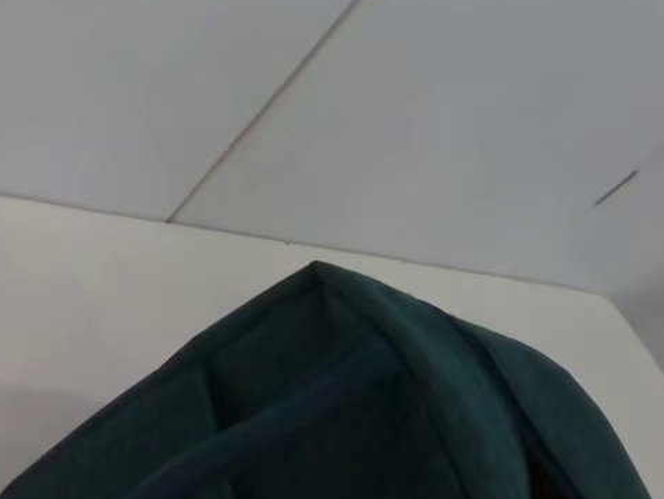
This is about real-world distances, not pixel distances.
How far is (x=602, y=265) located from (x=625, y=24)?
0.37m

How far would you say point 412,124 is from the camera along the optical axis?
514mm

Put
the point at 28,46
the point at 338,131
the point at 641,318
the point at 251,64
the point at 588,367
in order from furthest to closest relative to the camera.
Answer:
the point at 641,318 > the point at 588,367 > the point at 338,131 > the point at 251,64 > the point at 28,46

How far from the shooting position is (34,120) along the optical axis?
0.39m

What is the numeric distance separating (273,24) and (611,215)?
0.45 m

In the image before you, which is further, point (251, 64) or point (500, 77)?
point (500, 77)

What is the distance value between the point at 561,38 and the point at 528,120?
0.07 m

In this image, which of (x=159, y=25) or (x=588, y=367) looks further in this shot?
(x=588, y=367)

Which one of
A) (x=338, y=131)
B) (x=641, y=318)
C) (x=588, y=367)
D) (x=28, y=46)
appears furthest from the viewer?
(x=641, y=318)

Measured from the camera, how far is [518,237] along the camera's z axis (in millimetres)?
714

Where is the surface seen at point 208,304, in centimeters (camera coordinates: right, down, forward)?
(-6.9, 3.1, 47.4)

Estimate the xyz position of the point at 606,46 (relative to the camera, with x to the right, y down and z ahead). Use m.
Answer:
(0.168, -0.125, 0.529)

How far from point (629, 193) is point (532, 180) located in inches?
5.33

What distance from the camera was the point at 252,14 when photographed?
15.32 inches

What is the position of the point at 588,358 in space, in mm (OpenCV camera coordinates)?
(234, 100, 789)

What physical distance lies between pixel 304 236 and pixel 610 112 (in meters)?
0.23

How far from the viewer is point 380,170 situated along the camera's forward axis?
0.54 meters

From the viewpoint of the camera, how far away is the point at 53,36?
0.35 meters

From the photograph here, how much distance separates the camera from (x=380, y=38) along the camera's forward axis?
1.440ft

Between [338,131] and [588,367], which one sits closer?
[338,131]

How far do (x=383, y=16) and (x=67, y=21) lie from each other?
0.16m

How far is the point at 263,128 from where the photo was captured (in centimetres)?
46.0

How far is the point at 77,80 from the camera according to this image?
0.38 metres
